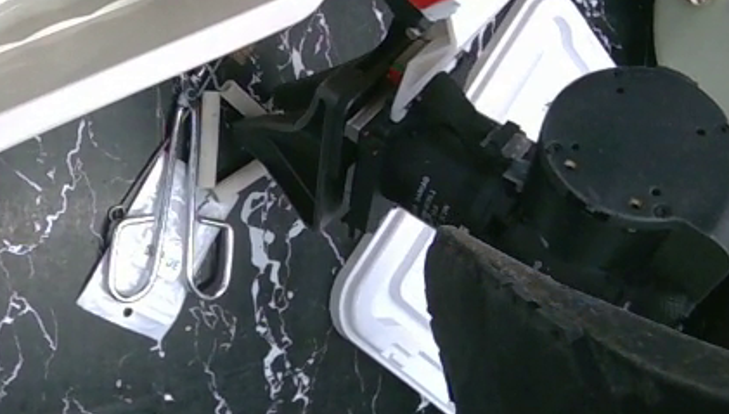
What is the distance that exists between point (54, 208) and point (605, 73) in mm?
267

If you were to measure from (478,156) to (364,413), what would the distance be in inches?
10.74

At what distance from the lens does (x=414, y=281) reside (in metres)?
0.53

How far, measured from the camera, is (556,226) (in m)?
0.28

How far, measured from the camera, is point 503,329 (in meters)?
0.12

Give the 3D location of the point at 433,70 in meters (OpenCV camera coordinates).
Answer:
(0.027, -0.056, 0.311)

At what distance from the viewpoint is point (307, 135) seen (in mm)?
370

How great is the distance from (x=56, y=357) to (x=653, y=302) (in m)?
0.29

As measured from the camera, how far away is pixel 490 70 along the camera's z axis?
21.07 inches

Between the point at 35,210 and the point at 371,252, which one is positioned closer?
the point at 35,210

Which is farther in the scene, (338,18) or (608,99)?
(338,18)

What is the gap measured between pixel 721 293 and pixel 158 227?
265 mm

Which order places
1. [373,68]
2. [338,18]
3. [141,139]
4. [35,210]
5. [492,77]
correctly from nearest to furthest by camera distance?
[373,68]
[35,210]
[141,139]
[338,18]
[492,77]

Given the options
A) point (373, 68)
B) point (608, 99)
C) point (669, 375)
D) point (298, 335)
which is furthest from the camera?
point (298, 335)

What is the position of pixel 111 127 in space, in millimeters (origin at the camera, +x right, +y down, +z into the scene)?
(-135, -42, 383)

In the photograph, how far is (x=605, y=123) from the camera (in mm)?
261

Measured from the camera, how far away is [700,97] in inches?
10.39

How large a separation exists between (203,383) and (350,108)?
0.22 m

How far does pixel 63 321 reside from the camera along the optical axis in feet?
1.28

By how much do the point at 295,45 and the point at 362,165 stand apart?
0.14 metres

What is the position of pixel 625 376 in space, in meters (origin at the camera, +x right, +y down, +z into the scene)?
(0.026, 0.017, 0.085)

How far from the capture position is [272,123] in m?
0.39

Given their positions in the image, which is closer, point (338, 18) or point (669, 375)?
point (669, 375)
